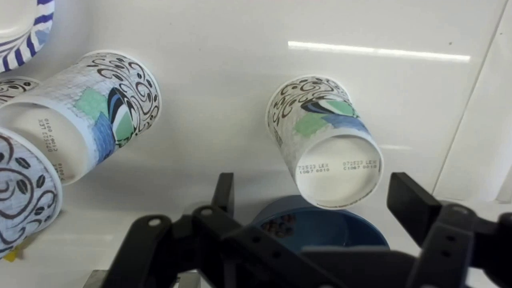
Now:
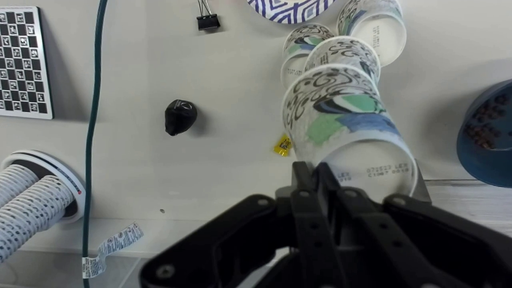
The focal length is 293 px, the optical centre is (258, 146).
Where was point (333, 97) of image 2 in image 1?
moved
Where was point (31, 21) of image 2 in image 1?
out of view
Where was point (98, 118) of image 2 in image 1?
out of view
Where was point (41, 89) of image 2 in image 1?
out of view
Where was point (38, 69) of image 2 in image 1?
out of view
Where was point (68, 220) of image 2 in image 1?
out of view
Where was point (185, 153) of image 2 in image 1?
out of view
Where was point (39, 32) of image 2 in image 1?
out of view
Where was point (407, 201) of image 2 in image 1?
on the gripper
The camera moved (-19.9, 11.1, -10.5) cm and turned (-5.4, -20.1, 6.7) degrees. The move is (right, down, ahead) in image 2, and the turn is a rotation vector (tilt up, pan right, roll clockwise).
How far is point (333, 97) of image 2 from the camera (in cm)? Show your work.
In image 1: it moved, so can't triangulate
Depth by eye ~ 19.1 cm
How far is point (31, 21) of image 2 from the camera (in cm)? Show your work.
In image 1: out of view, so can't triangulate
Depth by eye ~ 52.1 cm
